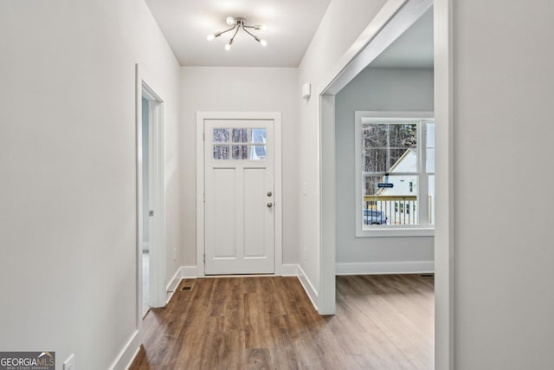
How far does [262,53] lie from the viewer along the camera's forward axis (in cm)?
386

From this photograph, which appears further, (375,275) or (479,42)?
(375,275)

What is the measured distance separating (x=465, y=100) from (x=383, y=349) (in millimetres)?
1978

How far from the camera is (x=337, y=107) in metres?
4.32

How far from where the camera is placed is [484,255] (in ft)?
3.31

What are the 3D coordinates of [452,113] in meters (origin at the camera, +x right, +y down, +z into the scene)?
(0.59, -0.24, 1.13)

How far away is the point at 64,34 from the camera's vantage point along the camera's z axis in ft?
4.78

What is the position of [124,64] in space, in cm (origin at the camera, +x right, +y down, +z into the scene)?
(-101, -79, 221)

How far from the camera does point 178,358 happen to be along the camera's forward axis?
228 centimetres

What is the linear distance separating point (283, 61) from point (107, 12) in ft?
8.24

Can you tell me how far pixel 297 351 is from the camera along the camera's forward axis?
237cm

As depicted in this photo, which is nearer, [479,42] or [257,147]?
[479,42]

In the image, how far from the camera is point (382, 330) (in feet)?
8.94

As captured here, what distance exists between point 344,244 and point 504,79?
3.64 m

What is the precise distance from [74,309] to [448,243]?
5.28ft

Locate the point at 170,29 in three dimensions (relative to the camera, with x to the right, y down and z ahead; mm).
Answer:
(-1024, -1497, 3248)

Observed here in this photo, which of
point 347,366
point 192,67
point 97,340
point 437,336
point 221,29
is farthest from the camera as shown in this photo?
point 192,67

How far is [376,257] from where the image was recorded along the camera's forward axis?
14.5 ft

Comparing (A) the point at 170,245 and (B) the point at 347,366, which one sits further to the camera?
(A) the point at 170,245

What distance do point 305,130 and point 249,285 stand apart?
192 cm

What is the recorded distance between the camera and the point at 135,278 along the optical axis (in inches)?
95.6

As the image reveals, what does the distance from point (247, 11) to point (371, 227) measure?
2969mm

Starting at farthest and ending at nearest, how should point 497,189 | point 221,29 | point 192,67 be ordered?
1. point 192,67
2. point 221,29
3. point 497,189
